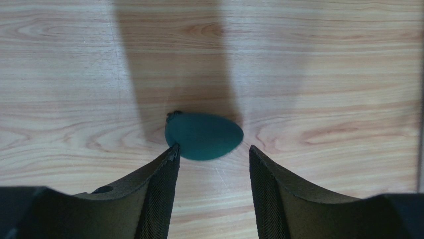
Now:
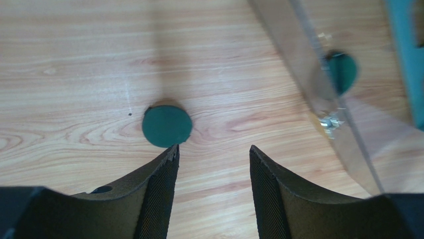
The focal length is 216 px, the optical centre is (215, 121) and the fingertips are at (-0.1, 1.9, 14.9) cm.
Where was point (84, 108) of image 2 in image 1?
[94, 99]
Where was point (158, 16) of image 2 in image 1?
out of view
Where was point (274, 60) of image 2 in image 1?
[409, 47]
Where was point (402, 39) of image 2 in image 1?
out of view
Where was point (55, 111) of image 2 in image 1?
[46, 101]
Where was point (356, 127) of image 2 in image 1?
out of view
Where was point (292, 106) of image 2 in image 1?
[397, 116]
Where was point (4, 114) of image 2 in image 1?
out of view
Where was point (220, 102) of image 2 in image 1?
[304, 104]
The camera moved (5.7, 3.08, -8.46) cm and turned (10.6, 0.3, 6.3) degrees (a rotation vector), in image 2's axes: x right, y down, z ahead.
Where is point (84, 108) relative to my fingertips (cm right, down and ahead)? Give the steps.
Match in image 1: (94, 99)
Lens distortion: small
Without the rotation = (94, 99) rotated by (-10.6, -0.3, -6.3) degrees = (93, 153)
Disparity in y = 153 − 108 = 45 px
Pixels from centre = 153 − 121 = 32 px
Depth = (focal length × move down − pixels from centre × move ahead) / disparity = (216 × 3.08 − 32 × (-8.46)) / 45 = (665.28 − (-270.72)) / 45 = 936 / 45 = 20.8 cm
Right of the camera = (x − centre x) × depth / focal length = (84 − 215) × 20.8 / 216 = -12.6 cm
Down from the camera = (y − centre y) × depth / focal length = (108 − 121) × 20.8 / 216 = -1.3 cm
From the fingertips = (right, down, depth) − fingertips = (-12.6, -1.3, 20.8) − (-0.1, 1.9, 14.9) = (-12.5, -3.2, 5.9) cm
Between the fingers? no
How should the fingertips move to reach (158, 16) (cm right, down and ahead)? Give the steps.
Match in image 1: out of view, so can't triangulate
Estimated depth ≈ 18.8 cm
Right of the camera = (x − centre x) × depth / focal length = (158 − 215) × 18.8 / 216 = -5.0 cm
Down from the camera = (y − centre y) × depth / focal length = (16 − 121) × 18.8 / 216 = -9.1 cm
From the fingertips = (right, down, depth) − fingertips = (-5.0, -9.1, 18.8) − (-0.1, 1.9, 14.9) = (-4.9, -11.0, 3.9) cm
Between the fingers? no
